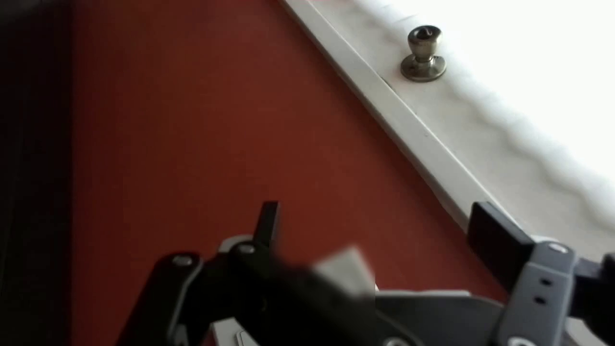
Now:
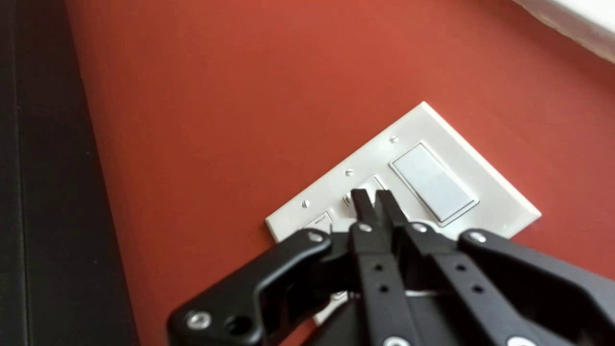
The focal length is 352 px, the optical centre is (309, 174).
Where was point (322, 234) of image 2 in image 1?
on the gripper
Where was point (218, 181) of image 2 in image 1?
hidden
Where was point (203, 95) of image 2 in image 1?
[180, 192]
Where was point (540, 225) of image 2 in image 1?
out of view
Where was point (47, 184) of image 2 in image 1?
[25, 256]
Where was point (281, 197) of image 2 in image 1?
hidden
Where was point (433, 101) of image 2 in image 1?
[361, 248]
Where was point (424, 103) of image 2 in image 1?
[353, 248]
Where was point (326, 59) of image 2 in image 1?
[288, 190]
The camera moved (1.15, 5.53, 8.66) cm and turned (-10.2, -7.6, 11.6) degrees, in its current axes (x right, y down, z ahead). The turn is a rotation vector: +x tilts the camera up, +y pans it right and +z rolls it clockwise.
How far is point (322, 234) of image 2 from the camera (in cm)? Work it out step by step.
Same point in image 1: it moves with the camera, so can't triangulate
Depth by eye ≈ 12.1 cm
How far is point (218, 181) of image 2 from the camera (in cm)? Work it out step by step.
Same point in image 1: hidden, so can't triangulate
Depth by eye ≈ 34.3 cm
